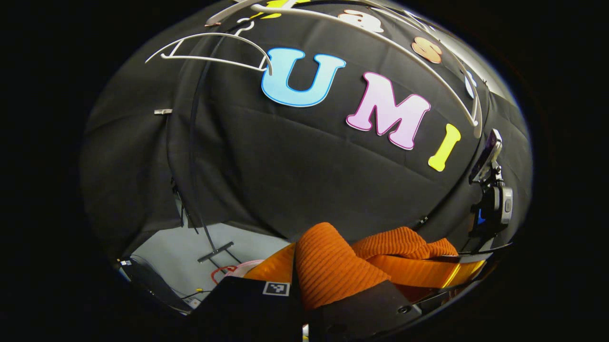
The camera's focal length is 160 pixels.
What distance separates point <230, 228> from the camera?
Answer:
104.7 centimeters
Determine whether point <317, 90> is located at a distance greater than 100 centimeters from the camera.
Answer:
no
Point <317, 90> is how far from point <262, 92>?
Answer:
20.2 centimeters
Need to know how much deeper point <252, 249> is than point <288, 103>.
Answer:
46.0 centimeters
